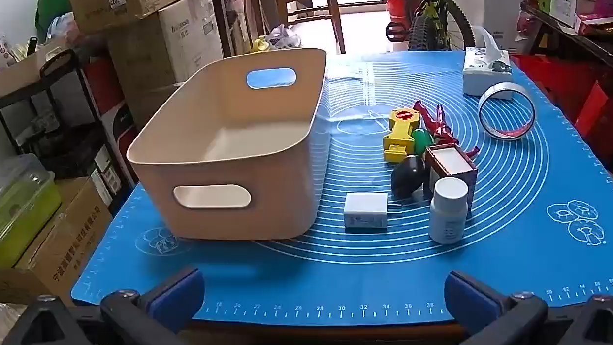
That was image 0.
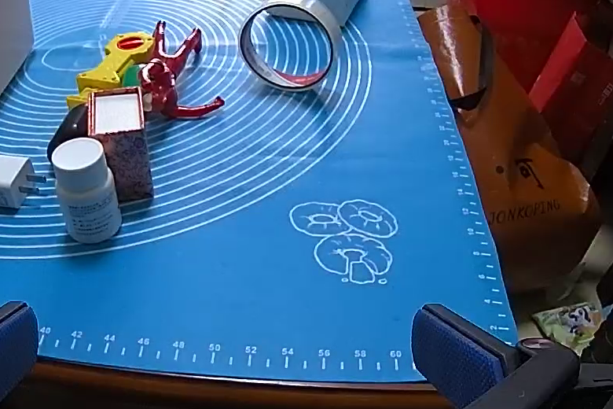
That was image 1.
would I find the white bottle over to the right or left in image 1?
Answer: left
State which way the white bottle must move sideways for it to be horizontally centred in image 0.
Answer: left
